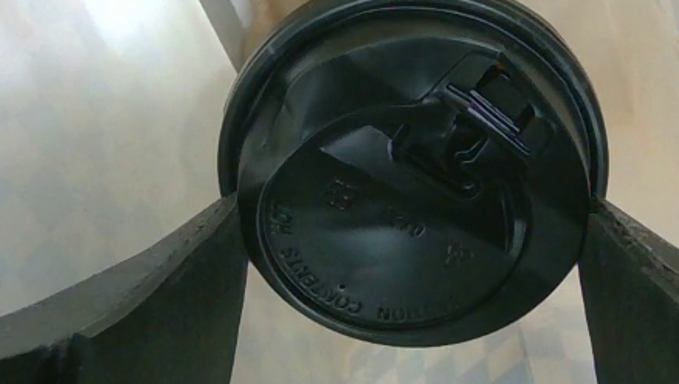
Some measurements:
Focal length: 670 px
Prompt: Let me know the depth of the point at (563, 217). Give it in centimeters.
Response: about 13.8 cm

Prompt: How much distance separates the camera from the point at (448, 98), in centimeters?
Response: about 12.9 cm

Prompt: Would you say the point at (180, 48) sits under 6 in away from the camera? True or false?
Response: false

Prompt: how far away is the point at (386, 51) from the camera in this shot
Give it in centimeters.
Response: about 12.8 cm

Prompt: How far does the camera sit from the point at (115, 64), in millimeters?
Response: about 268 mm

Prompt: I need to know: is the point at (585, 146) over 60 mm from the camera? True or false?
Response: true

